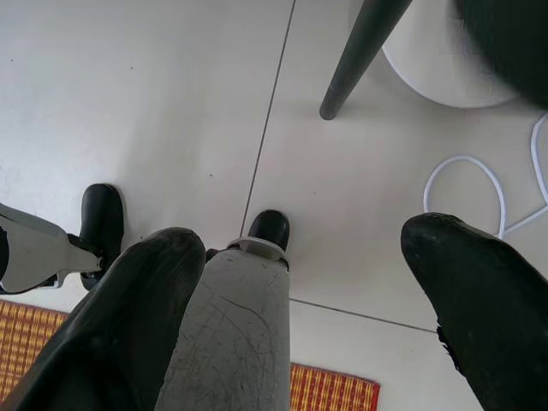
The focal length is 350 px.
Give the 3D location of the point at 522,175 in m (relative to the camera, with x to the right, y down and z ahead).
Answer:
(0.421, -0.037, 0.580)

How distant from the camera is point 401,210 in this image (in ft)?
1.914

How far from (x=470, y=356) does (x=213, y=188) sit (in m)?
0.549

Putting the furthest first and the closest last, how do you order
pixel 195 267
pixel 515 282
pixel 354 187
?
pixel 354 187 → pixel 195 267 → pixel 515 282

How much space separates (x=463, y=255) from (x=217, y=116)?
0.563m

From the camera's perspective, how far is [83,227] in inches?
23.69

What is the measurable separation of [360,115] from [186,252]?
55.9 cm

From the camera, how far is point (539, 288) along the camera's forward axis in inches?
2.50

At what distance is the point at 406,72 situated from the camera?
56.3 cm

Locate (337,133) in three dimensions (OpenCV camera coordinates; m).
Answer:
(0.112, -0.111, 0.596)

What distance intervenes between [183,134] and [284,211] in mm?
219

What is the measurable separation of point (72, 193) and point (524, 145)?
784mm

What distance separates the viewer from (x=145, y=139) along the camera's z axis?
60.4 cm

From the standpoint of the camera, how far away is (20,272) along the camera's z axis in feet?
1.216

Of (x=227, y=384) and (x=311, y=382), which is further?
(x=311, y=382)

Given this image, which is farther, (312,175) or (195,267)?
(312,175)

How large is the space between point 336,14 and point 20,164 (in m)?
0.611

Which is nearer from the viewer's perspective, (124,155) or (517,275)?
(517,275)

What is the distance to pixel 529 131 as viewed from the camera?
0.586m

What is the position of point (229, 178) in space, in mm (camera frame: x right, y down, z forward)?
(-75, -33, 600)

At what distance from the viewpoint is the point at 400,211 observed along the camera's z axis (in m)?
0.583

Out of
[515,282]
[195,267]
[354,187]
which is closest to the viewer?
[515,282]

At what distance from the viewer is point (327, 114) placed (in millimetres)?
560
